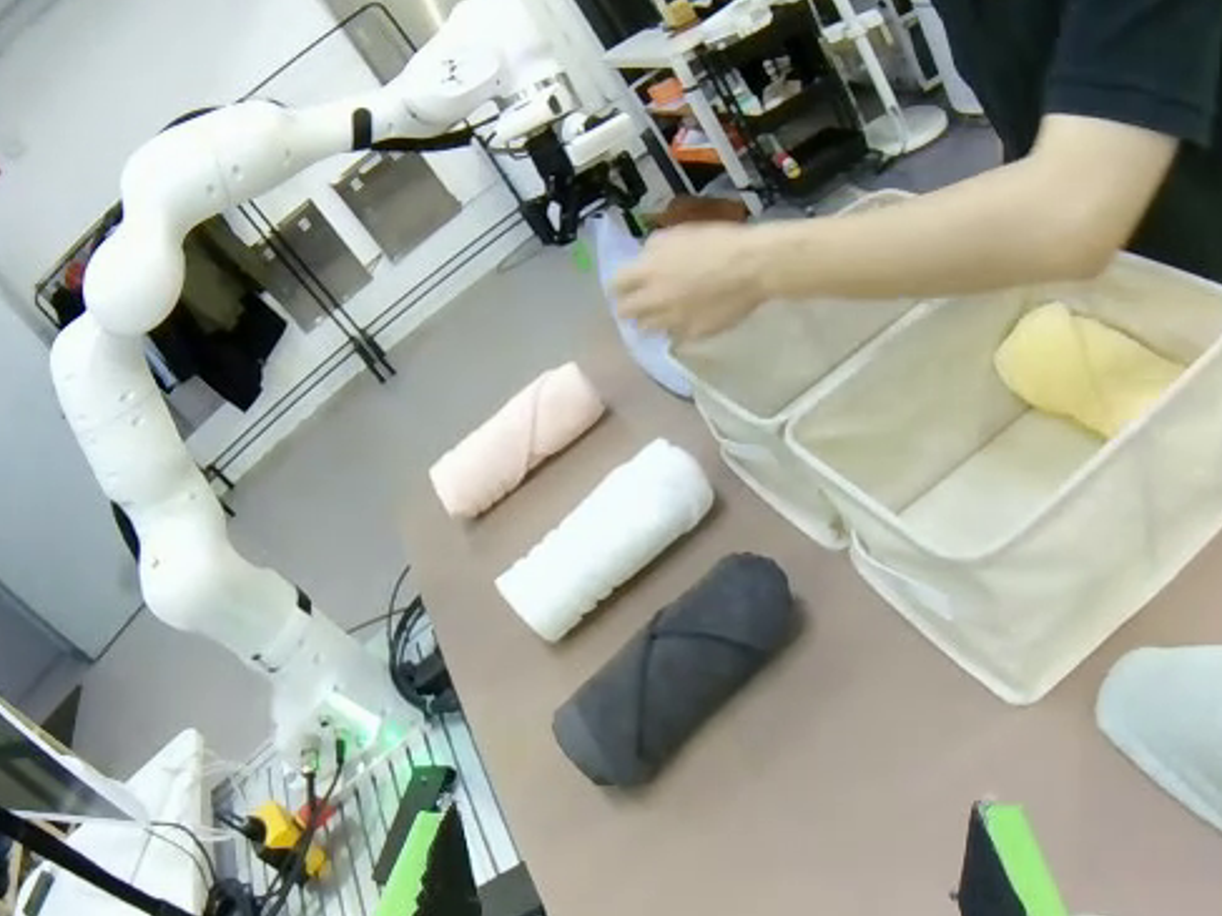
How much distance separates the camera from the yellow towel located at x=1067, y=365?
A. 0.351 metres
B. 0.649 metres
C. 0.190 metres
B
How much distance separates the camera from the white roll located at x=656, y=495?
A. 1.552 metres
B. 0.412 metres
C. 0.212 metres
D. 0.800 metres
D
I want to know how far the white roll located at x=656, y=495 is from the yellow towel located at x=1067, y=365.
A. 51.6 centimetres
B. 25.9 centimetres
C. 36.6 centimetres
C
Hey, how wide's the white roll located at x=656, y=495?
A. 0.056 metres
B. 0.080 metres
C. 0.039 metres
B
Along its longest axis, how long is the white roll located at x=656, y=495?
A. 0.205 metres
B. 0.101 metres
A
